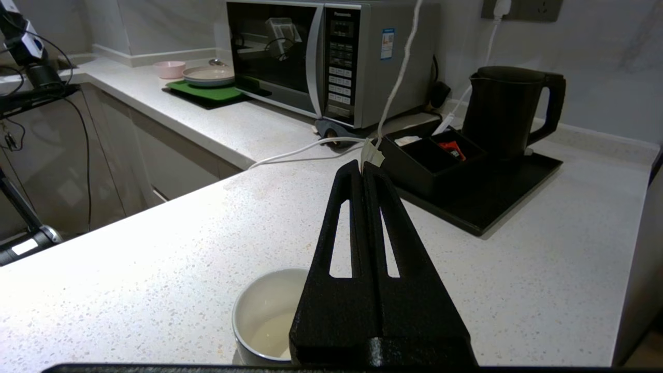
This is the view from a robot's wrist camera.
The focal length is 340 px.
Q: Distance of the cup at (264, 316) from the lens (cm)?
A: Looks like 28.6 cm.
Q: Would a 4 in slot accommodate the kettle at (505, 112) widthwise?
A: No
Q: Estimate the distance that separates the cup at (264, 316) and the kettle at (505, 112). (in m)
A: About 0.540 m.
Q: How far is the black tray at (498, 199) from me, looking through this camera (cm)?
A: 56.2 cm or so.
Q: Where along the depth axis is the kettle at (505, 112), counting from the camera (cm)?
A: Maybe 60.0 cm.
